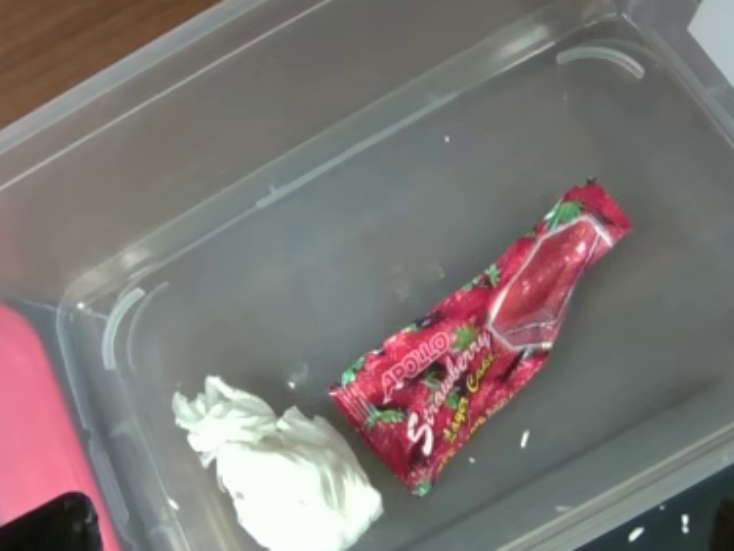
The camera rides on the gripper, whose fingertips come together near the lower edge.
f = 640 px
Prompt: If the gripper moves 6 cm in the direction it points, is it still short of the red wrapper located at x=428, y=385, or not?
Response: yes

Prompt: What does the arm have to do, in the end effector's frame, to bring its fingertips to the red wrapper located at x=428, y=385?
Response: 0.9 cm right; 6.3 cm down; 13.5 cm forward

